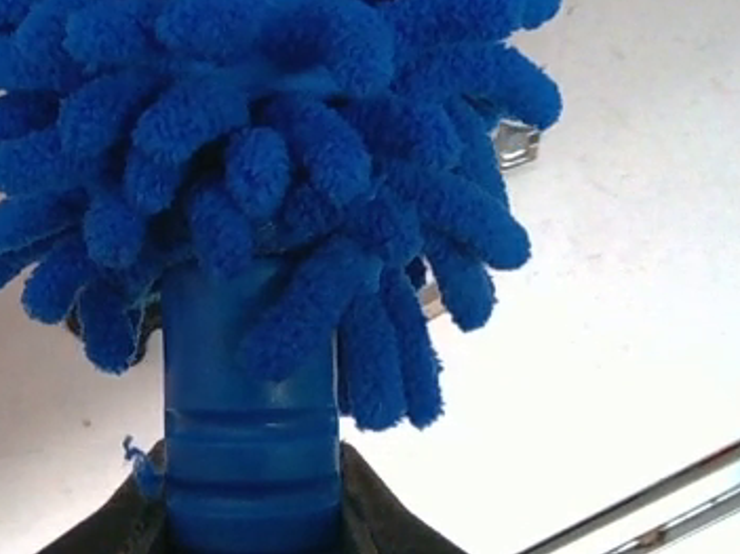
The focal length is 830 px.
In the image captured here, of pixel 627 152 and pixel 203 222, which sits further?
pixel 627 152

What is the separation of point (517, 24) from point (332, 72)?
25 mm

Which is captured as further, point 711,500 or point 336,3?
point 711,500

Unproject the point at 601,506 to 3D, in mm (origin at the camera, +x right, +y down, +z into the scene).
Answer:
(93, 93, 339)

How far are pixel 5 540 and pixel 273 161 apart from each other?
27.2 centimetres

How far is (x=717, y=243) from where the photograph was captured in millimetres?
358

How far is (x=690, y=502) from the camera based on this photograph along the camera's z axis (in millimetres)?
344

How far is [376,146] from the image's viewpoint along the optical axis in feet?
0.361

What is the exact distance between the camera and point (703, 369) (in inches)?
13.81

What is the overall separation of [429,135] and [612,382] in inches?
10.26

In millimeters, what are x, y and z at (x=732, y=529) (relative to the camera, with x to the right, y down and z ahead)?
(146, 103, 345)

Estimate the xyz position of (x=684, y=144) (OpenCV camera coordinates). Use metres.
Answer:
(0.126, -0.053, 0.361)

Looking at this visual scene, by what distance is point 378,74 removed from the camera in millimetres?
103

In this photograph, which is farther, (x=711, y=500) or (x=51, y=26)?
(x=711, y=500)

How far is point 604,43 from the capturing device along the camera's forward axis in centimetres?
36.2

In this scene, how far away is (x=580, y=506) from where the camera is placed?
1.109ft

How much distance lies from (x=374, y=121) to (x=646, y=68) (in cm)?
28.3

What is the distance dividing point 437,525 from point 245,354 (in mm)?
240

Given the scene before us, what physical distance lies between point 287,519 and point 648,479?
264 mm

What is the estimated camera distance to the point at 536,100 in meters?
0.118

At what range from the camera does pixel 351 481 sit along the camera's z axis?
0.399 ft
